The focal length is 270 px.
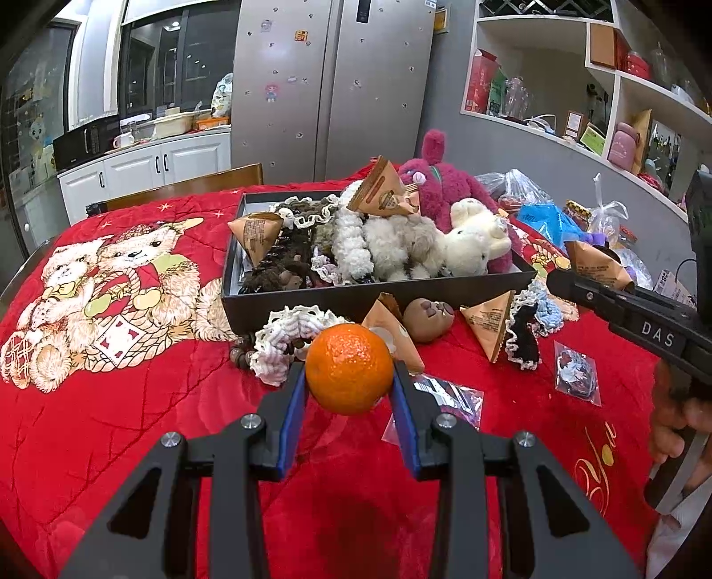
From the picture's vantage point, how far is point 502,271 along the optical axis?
284mm

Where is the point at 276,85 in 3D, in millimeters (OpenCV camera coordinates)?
(-308, -894, 868)

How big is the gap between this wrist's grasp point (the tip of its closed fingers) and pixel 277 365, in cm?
5.1

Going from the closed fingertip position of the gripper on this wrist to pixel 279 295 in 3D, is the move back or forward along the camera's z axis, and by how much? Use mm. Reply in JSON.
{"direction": "forward", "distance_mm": 54}

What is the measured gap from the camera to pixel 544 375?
191 millimetres

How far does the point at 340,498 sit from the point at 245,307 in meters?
0.14

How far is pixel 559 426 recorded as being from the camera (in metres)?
0.15

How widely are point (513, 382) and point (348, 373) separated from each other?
0.536ft

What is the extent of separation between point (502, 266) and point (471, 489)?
11.39 inches

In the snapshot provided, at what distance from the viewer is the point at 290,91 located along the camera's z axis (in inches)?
35.53

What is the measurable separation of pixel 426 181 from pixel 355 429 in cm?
26.0

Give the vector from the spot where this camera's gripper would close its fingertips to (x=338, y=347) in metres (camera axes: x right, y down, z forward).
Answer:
(-0.004, -0.016, -0.026)

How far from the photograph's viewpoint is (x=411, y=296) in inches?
8.59

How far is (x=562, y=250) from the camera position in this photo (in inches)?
14.52

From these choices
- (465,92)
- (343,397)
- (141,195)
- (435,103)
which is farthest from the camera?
(435,103)

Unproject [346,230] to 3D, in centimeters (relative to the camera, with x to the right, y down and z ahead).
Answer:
(-0.2, -5.9, 23.5)

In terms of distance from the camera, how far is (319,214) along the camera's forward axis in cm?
23.2

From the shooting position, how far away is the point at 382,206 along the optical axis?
23.5 centimetres

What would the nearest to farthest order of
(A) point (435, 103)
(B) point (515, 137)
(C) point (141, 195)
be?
(C) point (141, 195) → (B) point (515, 137) → (A) point (435, 103)

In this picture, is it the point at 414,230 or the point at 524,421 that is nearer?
the point at 524,421

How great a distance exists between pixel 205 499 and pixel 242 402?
0.07 metres

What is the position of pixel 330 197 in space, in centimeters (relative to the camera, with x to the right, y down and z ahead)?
(-1.8, -9.2, 23.9)

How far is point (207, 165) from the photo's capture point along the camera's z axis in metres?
1.32

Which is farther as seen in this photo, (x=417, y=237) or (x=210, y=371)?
(x=417, y=237)

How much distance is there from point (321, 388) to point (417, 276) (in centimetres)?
16.4

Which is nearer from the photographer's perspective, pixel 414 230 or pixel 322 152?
pixel 414 230

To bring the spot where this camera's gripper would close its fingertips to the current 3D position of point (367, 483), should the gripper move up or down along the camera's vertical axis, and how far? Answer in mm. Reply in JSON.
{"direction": "down", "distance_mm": 67}
